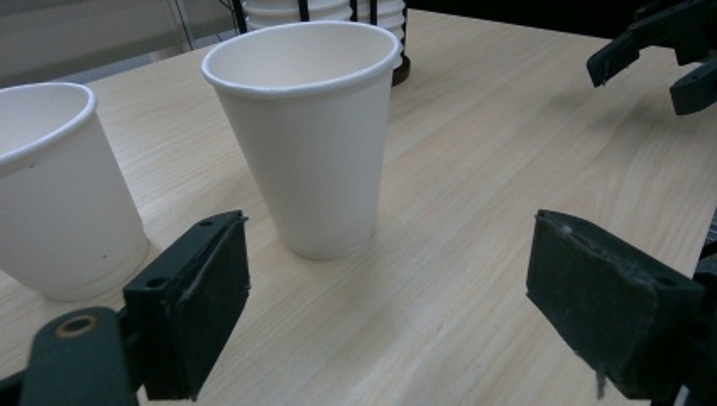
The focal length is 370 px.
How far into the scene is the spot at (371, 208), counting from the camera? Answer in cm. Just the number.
20.4
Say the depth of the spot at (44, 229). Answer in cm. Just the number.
16.1
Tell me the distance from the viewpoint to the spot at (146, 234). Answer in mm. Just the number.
236
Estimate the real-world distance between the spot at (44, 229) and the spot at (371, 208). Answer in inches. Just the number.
6.0
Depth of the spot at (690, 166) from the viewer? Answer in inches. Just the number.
10.1
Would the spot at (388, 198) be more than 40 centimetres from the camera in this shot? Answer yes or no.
No
